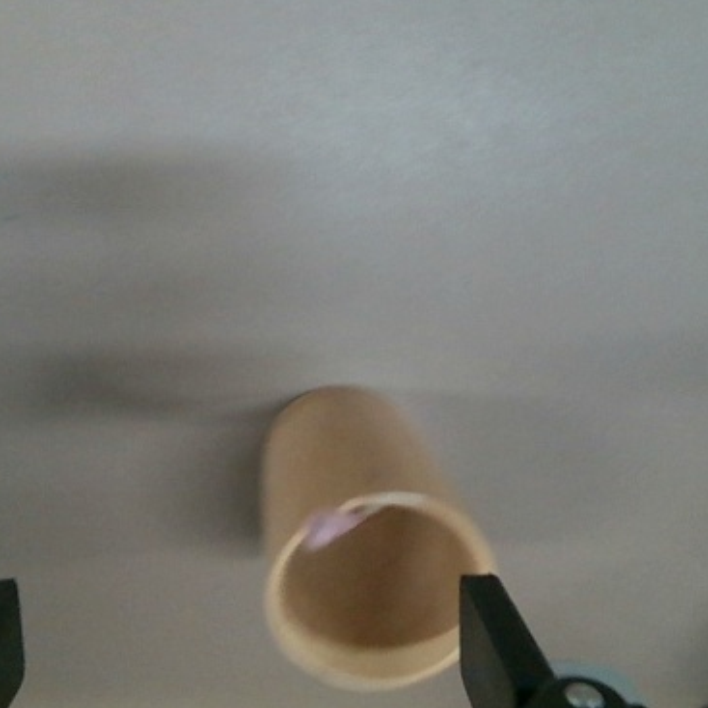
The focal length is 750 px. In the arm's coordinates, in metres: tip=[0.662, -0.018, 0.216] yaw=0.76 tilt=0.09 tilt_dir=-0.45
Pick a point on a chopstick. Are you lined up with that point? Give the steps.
Chopstick: at (338, 525)
Going straight down, the gripper lands at: (251, 348)
Error right in the image ≈ 0.031 m
Error up in the image ≈ -0.033 m
Image right, in the arm's axes = (cos(yaw), sin(yaw)) = (cos(0.76), sin(0.76)) = (0.725, 0.689)
Image up, in the arm's axes = (-sin(yaw), cos(yaw)) = (-0.689, 0.725)
Move = error right × image right + error up × image up = 0.031 × (0.725, 0.689) + (-0.033) × (-0.689, 0.725) = (0.045, -0.003) m
Goal = tip + move = (0.662, -0.018) + (0.045, -0.003) = (0.707, -0.021) m
Distance to move = √(0.045² + (-0.003)²) = 0.045 m
Lined up (within 0.02 m)? 0.045 ≥ 0.02, so no
